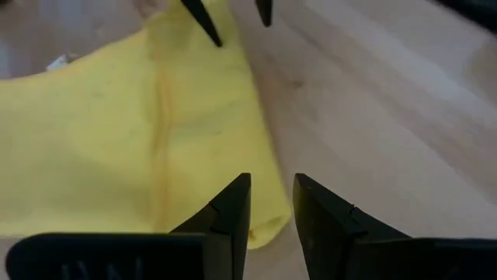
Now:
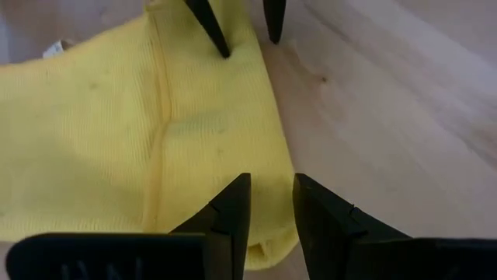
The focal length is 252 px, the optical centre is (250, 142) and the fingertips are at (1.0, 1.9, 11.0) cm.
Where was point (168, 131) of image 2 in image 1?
[171, 135]
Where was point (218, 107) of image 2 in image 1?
[214, 112]
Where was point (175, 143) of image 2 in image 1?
[177, 146]
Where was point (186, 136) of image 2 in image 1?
[186, 139]
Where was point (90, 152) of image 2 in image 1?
[98, 159]
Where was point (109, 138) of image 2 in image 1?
[115, 146]
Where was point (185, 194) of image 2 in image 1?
[187, 194]
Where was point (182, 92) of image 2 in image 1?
[181, 99]
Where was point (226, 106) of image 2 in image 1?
[220, 110]
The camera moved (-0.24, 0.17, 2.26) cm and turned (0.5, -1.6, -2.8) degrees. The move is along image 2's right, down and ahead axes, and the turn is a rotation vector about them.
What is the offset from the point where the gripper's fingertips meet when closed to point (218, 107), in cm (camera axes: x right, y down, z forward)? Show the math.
Match in image 1: (214, 112)
Lens distortion: small
Corrected for the turn = (214, 112) rotated by (-0.5, 1.6, 2.8) degrees = (223, 113)
Disparity in y = 113 - 107 = 6 px, too small to triangulate
Depth ≈ 15.1 cm
Right of the camera = (x - centre x) · depth / focal length = (218 - 250) · 15.1 / 252 = -1.9 cm
Down from the camera = (y - centre y) · depth / focal length = (107 - 142) · 15.1 / 252 = -2.1 cm
From the fingertips = (right, down, depth) - fingertips = (-1.9, -2.1, 15.1) - (1.0, 1.9, 11.0) = (-2.9, -4.0, 4.1) cm
Would closing now pinch that exact spot? no
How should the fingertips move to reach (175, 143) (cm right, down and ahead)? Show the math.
Match in image 1: (177, 146)
Lens distortion: small
Corrected for the turn = (177, 146) rotated by (-0.5, 1.6, 2.8) degrees = (184, 145)
Disparity in x = 184 - 175 = 9 px, too small to triangulate
Depth ≈ 14.6 cm
Right of the camera = (x - centre x) · depth / focal length = (175 - 250) · 14.6 / 252 = -4.3 cm
Down from the camera = (y - centre y) · depth / focal length = (143 - 142) · 14.6 / 252 = 0.1 cm
From the fingertips = (right, down, depth) - fingertips = (-4.3, 0.1, 14.6) - (1.0, 1.9, 11.0) = (-5.3, -1.8, 3.6) cm
Would closing now pinch that exact spot? no
